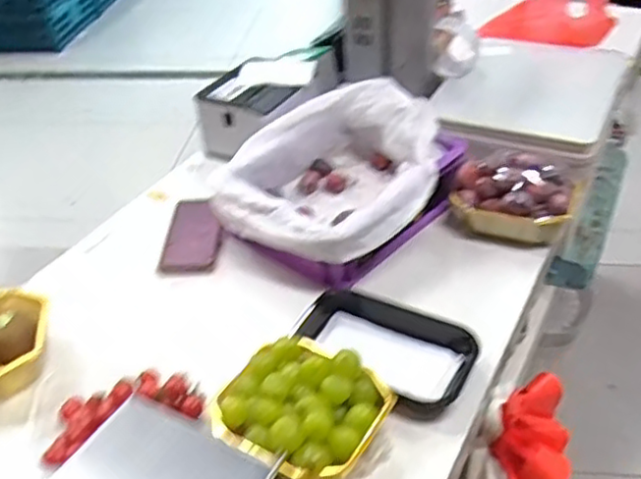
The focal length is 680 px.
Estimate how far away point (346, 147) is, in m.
0.890
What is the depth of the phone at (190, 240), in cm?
97.7
